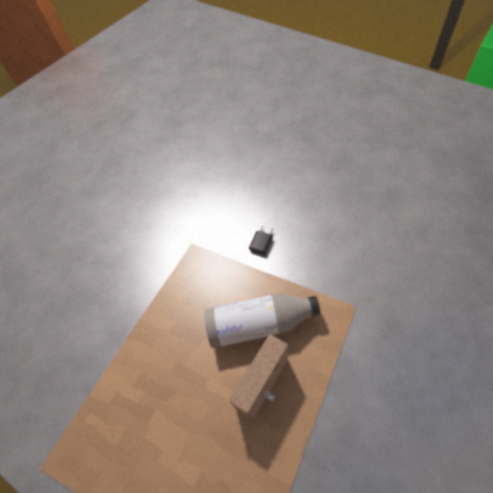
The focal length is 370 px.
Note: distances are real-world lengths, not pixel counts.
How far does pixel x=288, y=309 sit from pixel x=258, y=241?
approximately 0.159 m
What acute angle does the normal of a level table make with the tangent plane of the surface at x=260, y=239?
approximately 90 degrees
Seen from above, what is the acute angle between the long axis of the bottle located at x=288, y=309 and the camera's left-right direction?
approximately 10 degrees
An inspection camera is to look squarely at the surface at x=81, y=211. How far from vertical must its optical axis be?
approximately 0 degrees
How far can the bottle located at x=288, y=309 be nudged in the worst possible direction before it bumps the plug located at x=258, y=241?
approximately 0.094 m
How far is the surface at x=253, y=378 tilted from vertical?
approximately 90 degrees
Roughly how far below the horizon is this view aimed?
approximately 58 degrees
